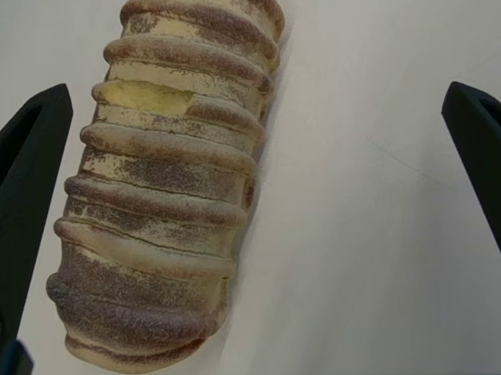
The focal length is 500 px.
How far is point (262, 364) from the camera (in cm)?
19.2
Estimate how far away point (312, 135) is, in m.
0.205
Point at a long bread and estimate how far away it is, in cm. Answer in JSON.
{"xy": [176, 160], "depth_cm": 16.4}
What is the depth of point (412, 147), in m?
0.195
